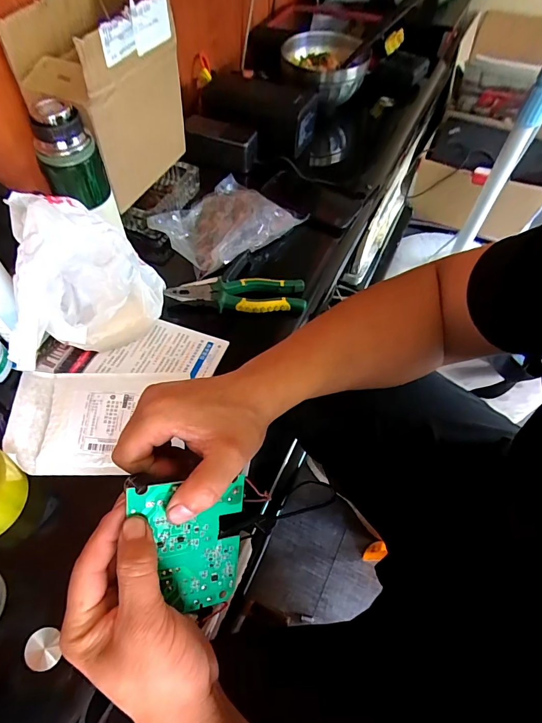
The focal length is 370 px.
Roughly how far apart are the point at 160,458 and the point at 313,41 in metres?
0.91

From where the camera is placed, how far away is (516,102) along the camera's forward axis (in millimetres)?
1191

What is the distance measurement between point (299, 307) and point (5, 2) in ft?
1.53

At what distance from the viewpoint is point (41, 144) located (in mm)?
404

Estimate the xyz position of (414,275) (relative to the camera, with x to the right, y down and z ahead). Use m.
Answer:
(0.131, -0.071, 0.386)

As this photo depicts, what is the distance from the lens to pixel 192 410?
246mm

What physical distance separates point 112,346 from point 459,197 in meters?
1.09

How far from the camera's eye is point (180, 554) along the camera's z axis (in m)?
0.23

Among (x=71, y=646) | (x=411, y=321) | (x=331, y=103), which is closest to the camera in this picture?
(x=71, y=646)

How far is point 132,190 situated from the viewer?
2.124 ft

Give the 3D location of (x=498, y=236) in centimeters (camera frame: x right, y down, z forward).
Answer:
(59.5, -30.3, 113.9)

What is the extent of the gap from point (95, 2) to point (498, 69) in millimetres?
984

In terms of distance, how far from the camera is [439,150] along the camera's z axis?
1212 mm

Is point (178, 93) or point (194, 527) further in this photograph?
point (178, 93)

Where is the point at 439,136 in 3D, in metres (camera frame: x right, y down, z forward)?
(0.452, -0.585, 1.223)

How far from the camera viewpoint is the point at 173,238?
1.812ft

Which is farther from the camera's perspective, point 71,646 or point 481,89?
point 481,89

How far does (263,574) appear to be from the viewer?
0.66 metres

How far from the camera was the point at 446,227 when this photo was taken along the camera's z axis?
1.26 metres

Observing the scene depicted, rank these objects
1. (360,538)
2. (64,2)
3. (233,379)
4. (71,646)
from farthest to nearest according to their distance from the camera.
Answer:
(360,538) > (64,2) > (233,379) > (71,646)

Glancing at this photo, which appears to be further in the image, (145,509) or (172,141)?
(172,141)

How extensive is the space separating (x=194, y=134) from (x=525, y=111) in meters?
0.64

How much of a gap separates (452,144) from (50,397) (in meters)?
1.24
